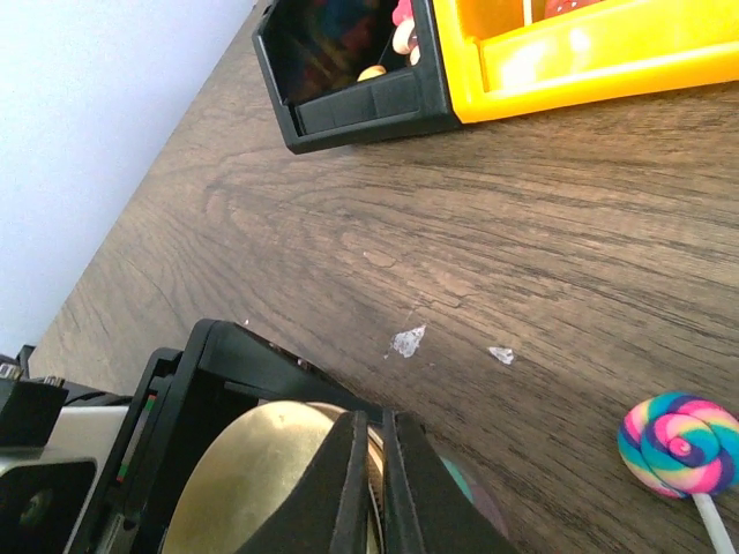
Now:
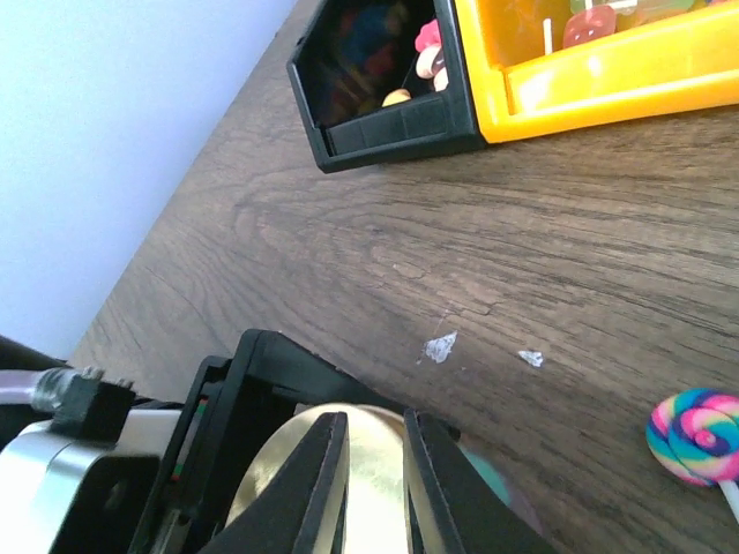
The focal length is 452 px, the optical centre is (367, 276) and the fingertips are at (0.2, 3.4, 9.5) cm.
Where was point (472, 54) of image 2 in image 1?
[445, 25]
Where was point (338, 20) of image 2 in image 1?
out of view
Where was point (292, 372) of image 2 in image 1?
[247, 366]
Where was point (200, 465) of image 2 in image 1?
[144, 467]
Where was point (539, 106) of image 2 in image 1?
[516, 83]
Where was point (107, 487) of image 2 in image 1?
[25, 498]
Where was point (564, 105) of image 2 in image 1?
[542, 82]
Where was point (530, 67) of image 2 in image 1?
[507, 40]
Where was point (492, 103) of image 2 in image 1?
[466, 79]
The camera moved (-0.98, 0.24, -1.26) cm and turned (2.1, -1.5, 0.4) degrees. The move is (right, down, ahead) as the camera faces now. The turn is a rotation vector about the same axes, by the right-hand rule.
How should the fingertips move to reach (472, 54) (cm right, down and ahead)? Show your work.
In image 1: (445, 25)
Lens distortion: small
Without the rotation = (445, 25) rotated by (-2.1, 1.5, -0.4) degrees = (454, 45)
Shift in x = 454 − 472 = -18 px
Pixels from centre = 454 − 367 = 87 px
Depth = (focal length × move right − pixels from centre × move ahead) / shift = (452 × (-0.98) − 87 × (-1.26)) / (-18) = (-442.96 − (-109.62)) / (-18) = -333.34 / (-18) = 18.5 cm
Right of the camera ≈ 4.4 cm
Down from the camera ≈ -9.2 cm
From the fingertips = (right, down, depth) − fingertips = (4.4, -9.2, 18.5) − (0.2, 3.4, 9.5) = (4.2, -12.6, 9.0) cm
Between the fingers? no
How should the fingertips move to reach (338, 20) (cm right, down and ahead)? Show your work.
In image 1: out of view, so can't triangulate
Depth by eye ≈ 28.0 cm
Right of the camera ≈ -1.8 cm
Down from the camera ≈ -16.1 cm
From the fingertips = (right, down, depth) − fingertips = (-1.8, -16.1, 28.0) − (0.2, 3.4, 9.5) = (-2.0, -19.5, 18.5) cm
Between the fingers? no
